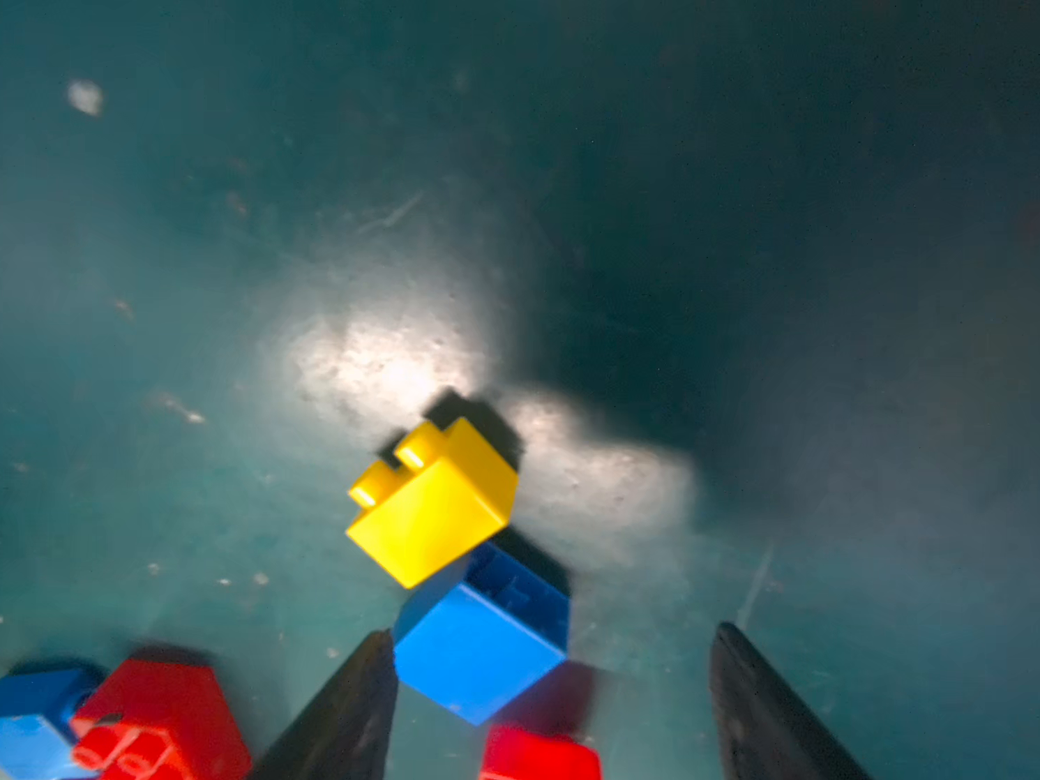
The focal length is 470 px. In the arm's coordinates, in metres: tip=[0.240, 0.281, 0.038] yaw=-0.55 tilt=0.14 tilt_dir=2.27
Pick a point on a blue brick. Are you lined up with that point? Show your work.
Blue brick: pixel (480, 626)
Where the gripper would land: (549, 554)
Error right in the picture ≈ -0.014 m
Error up in the picture ≈ -0.008 m
Picture right, in the arm's axes = (cos(yaw), sin(yaw)) = (cos(-0.55), sin(-0.55)) = (0.853, -0.523)
Picture up, in the arm's axes = (-sin(yaw), cos(yaw)) = (0.523, 0.853)
Move = error right × picture right + error up × picture up = -0.014 × (0.853, -0.523) + (-0.008) × (0.523, 0.853) = (-0.016, 0.000) m
Goal = tip + move = (0.240, 0.281) + (-0.016, 0.000) = (0.224, 0.281) m
Distance to move = √((-0.016)² + 0.000²) = 0.016 m
Lined up (within 0.02 m)? 0.016 < 0.02, so yes
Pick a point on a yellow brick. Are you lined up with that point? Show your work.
Yellow brick: pixel (434, 504)
Where the gripper would land: (549, 554)
Error right in the picture ≈ -0.022 m
Error up in the picture ≈ 0.024 m
Picture right, in the arm's axes = (cos(yaw), sin(yaw)) = (cos(-0.55), sin(-0.55)) = (0.853, -0.523)
Picture up, in the arm's axes = (-sin(yaw), cos(yaw)) = (0.523, 0.853)
Move = error right × picture right + error up × picture up = -0.022 × (0.853, -0.523) + 0.024 × (0.523, 0.853) = (-0.006, 0.032) m
Goal = tip + move = (0.240, 0.281) + (-0.006, 0.032) = (0.234, 0.313) m
Distance to move = √((-0.006)² + 0.032²) = 0.033 m
Lined up (within 0.02 m)? 0.033 ≥ 0.02, so no
